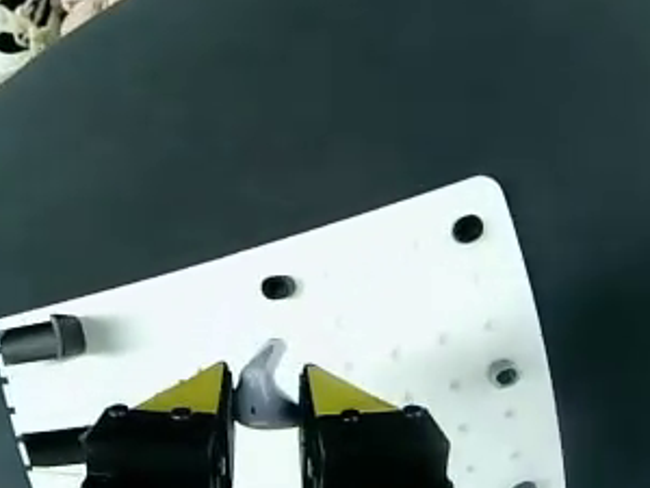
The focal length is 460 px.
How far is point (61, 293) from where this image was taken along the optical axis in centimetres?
23.1

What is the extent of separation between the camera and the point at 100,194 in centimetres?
22.8

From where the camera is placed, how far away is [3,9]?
45.5cm

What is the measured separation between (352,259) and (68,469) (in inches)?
8.13

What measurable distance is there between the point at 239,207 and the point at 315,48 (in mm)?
85

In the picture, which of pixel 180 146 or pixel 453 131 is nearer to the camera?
pixel 453 131

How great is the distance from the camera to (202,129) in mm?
216

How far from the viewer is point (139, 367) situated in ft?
0.682

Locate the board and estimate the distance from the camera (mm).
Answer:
[399,289], 184 mm

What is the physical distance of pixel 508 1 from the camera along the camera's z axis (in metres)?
0.186

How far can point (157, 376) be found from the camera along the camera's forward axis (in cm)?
20.6

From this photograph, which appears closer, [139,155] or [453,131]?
[453,131]

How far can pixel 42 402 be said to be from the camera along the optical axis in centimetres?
22.1

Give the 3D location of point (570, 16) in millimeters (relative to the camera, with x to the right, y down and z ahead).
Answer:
(123, -105, 179)

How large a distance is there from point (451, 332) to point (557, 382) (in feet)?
0.185

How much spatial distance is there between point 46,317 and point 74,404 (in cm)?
5.3

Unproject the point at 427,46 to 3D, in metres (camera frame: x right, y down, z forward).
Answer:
(0.050, -0.089, 0.194)

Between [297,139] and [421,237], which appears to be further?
[297,139]

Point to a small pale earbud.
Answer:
(258, 382)
